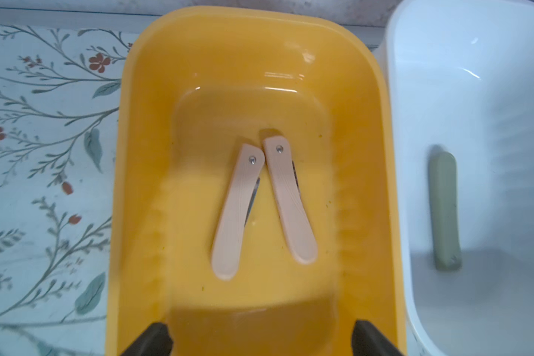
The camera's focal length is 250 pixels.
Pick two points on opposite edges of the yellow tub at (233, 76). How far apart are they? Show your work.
True span: about 16.4 cm
Opposite edges: (113, 212), (397, 213)
Span in the image = sqrt((397 - 113)^2 + (213 - 212)^2) = 284 px
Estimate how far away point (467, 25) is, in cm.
19.4
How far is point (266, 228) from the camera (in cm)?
19.8
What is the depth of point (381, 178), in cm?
16.3
